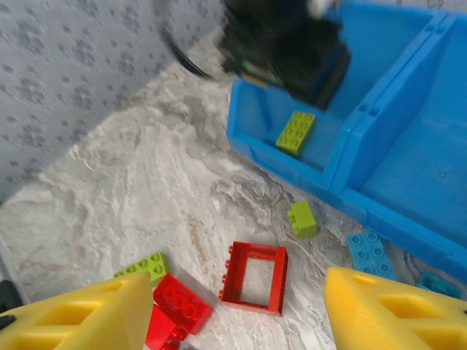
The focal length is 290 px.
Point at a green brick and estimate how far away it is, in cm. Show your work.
Location: (300, 216)
Opposite edges: (296, 203), (308, 237)
Apparent span = sqrt((308 - 296)**2 + (237 - 203)**2) = 36 px
Physical span ~ 4.1 cm
Depth = focal length * physical span / apparent span = 290 * 4.1 / 36 = 33.0 cm
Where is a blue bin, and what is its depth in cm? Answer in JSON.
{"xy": [383, 157], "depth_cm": 35.1}
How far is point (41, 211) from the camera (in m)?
0.458
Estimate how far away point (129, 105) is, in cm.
56.2
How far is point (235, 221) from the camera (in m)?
0.361
